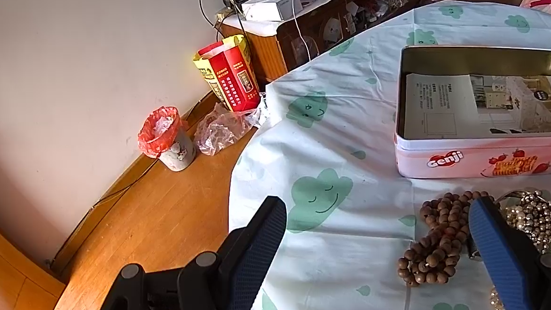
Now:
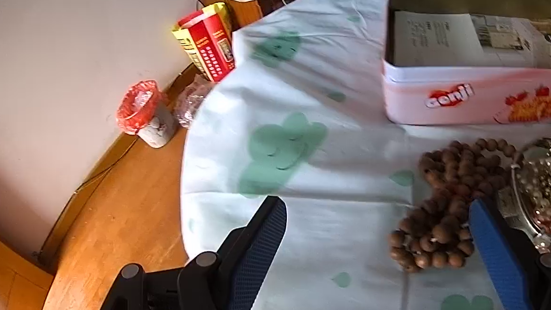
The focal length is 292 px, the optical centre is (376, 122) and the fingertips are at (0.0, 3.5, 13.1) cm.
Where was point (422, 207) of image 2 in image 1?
[419, 242]
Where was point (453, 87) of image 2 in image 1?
[448, 153]
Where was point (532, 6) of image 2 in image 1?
[525, 64]
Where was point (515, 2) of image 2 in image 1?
[510, 62]
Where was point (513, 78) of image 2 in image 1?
[495, 145]
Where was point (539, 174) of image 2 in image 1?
[511, 218]
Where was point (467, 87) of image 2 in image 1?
[458, 153]
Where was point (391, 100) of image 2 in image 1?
[401, 160]
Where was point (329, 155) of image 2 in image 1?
[354, 203]
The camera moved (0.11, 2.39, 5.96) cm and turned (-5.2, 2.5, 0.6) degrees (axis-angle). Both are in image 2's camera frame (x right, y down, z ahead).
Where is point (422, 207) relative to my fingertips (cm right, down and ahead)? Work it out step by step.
In image 1: (419, 242)
Lens distortion: too large to triangulate
Estimated depth ≈ 12.4 cm
Right of the camera = (x - centre x) · depth / focal length = (422 - 376) · 12.4 / 292 = 2.0 cm
Down from the camera = (y - centre y) · depth / focal length = (207 - 122) · 12.4 / 292 = 3.6 cm
From the fingertips = (right, down, depth) - fingertips = (2.0, 3.6, 12.4) - (0.0, 3.5, 13.1) = (2.0, 0.1, -0.7) cm
Is that point where the fingertips would close? maybe
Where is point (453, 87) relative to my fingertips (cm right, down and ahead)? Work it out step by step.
In image 1: (448, 153)
Lens distortion: small
With the camera's turn undone = (448, 153) rotated by (5.2, -2.5, -0.6) degrees = (434, 126)
Parallax in y = 126 - 87 = 39 px
Pixels from centre = 126 - 122 = 4 px
Depth = (focal length · move down - pixels from centre · move ahead) / parallax = (292 · 2.39 - 4 · 5.96) / 39 = (697.88 - 23.84) / 39 = 674.04 / 39 = 17.3 cm
Right of the camera = (x - centre x) · depth / focal length = (453 - 376) · 17.3 / 292 = 4.6 cm
Down from the camera = (y - centre y) · depth / focal length = (87 - 122) · 17.3 / 292 = -2.1 cm
From the fingertips = (right, down, depth) - fingertips = (4.6, -2.1, 17.3) - (0.0, 3.5, 13.1) = (4.6, -5.6, 4.2) cm
Is that point where the fingertips would close? no
